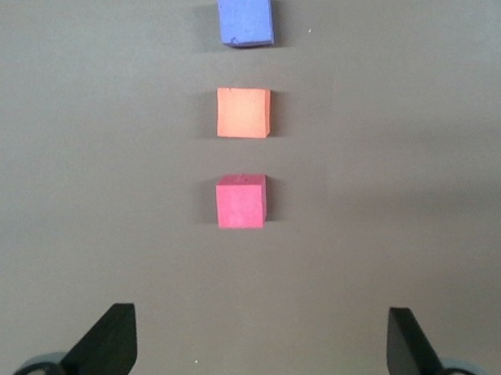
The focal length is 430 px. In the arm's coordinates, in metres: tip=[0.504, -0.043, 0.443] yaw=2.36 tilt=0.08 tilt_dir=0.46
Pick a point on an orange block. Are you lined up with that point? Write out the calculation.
Orange block: at (243, 107)
Where the gripper would land: (290, 162)
Error right in the image ~ -0.056 m
Error up in the image ~ 0.079 m
Image right, in the arm's axes = (cos(yaw), sin(yaw)) = (cos(2.36), sin(2.36)) = (-0.710, 0.704)
Image up, in the arm's axes = (-sin(yaw), cos(yaw)) = (-0.704, -0.710)
Move = error right * image right + error up * image up = -0.056 * (-0.710, 0.704) + 0.079 * (-0.704, -0.710) = (-0.016, -0.096) m
Goal = tip + move = (0.504, -0.043) + (-0.016, -0.096) = (0.488, -0.139) m
Length of the move = sqrt((-0.016)**2 + (-0.096)**2) = 0.097 m
Lined up (within 0.02 m)? 0.097 >= 0.02, so no
